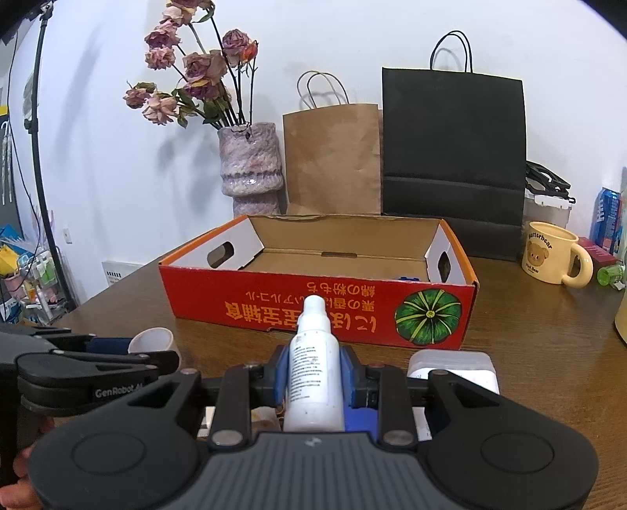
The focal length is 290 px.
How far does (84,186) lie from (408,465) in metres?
1.424

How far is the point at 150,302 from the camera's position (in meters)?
0.373

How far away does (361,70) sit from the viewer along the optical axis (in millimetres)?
476

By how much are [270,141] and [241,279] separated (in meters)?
0.386

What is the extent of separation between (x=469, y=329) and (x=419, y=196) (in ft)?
0.875

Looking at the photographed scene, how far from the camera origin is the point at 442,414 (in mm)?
68

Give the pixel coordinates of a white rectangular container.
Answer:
(455,367)

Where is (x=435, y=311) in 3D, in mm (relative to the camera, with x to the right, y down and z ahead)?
(103, 24, 234)

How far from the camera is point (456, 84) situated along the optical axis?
0.355 metres

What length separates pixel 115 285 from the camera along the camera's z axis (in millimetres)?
436

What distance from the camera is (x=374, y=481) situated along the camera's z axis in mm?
43

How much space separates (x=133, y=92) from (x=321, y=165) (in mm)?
488

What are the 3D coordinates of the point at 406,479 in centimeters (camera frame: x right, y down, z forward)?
(1.7, 3.6, 4.3)

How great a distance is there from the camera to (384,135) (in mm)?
435

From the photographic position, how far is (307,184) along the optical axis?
0.570 meters

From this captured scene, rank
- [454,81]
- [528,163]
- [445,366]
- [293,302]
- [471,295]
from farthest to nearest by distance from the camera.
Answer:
1. [528,163]
2. [454,81]
3. [293,302]
4. [471,295]
5. [445,366]

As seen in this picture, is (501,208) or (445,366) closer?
(445,366)

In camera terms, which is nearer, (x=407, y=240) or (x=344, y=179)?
(x=407, y=240)

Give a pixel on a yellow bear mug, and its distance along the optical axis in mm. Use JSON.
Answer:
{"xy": [553, 255], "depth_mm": 332}
